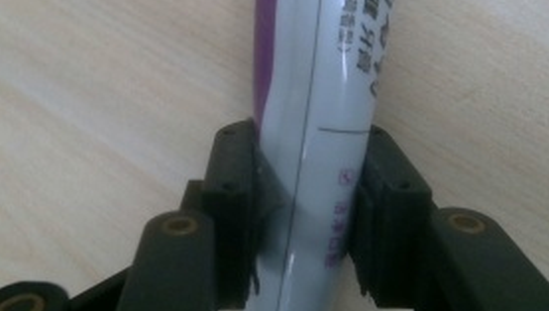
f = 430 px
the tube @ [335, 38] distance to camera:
6.9 centimetres.
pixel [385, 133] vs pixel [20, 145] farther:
Pixel [20, 145].
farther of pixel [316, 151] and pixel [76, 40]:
Pixel [76, 40].
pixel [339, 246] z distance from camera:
8.1 centimetres.
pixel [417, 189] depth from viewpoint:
7.1 centimetres.
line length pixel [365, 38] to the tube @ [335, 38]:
0.5 centimetres.
